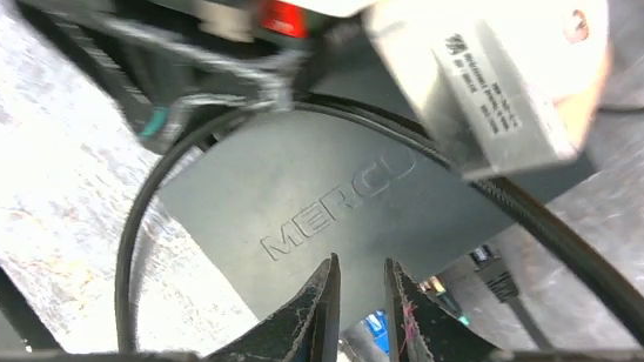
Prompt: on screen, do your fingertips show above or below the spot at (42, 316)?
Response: Above

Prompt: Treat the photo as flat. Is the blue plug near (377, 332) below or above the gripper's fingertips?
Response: Below

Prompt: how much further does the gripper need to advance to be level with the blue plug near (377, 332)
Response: Approximately 0.018 m

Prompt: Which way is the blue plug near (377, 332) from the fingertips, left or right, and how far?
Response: 0.007 m to the right

